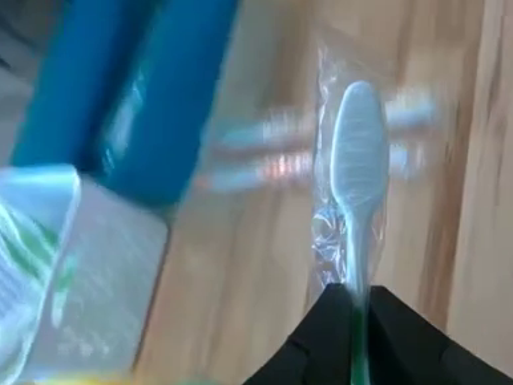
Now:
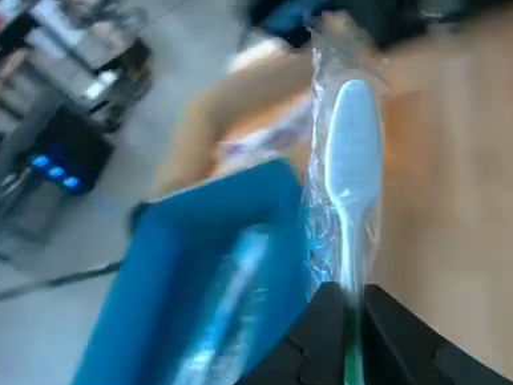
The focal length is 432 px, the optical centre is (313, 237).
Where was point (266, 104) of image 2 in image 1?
out of view
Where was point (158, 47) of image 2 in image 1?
out of view
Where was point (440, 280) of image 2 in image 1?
[323, 30]
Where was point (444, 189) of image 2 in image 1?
out of view
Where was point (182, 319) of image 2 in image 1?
[120, 77]
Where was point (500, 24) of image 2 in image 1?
out of view
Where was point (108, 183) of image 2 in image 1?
out of view
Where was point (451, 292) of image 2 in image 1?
[328, 40]
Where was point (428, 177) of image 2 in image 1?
out of view
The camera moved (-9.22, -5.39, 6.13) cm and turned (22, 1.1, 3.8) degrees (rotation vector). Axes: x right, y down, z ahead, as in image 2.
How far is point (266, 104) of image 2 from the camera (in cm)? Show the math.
Same point in image 1: out of view, so can't triangulate
Depth ≈ 54.5 cm
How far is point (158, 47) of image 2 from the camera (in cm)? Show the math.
Same point in image 1: out of view, so can't triangulate
Depth ≈ 422.8 cm
